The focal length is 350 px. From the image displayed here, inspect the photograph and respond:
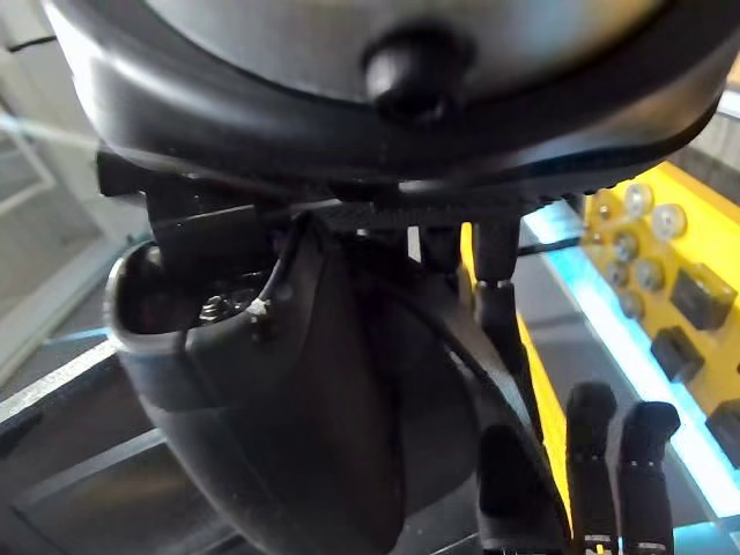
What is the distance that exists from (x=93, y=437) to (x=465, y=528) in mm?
122

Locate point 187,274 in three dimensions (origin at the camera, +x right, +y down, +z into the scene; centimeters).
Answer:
(-3.5, -0.2, 6.4)

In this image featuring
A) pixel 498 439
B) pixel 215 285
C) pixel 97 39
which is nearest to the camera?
pixel 97 39

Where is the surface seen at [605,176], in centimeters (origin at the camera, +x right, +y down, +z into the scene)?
(4.2, -2.0, 6.4)

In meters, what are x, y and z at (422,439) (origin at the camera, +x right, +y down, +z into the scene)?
(0.013, 0.044, 0.097)

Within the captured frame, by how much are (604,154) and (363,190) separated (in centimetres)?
4.1

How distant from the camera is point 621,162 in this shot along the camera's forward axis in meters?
0.06

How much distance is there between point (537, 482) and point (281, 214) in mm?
101

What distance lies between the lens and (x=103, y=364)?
0.10 metres

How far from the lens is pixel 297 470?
0.215 ft

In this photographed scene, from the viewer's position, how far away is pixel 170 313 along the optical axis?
61mm

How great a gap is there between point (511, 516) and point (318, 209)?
0.10 m

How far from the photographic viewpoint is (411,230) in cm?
12.8

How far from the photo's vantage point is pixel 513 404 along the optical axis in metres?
0.09

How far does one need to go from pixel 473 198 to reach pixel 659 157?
0.03 meters

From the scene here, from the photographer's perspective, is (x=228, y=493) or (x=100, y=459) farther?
(x=100, y=459)

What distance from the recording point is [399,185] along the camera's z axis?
6.1 centimetres

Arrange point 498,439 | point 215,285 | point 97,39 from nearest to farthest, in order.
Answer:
1. point 97,39
2. point 215,285
3. point 498,439

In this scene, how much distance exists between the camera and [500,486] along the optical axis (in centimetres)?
10.2

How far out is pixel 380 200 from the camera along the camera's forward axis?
0.07 metres

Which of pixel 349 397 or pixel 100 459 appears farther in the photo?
pixel 100 459

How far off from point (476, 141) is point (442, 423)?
0.244 feet

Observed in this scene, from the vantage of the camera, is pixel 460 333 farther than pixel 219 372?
Yes
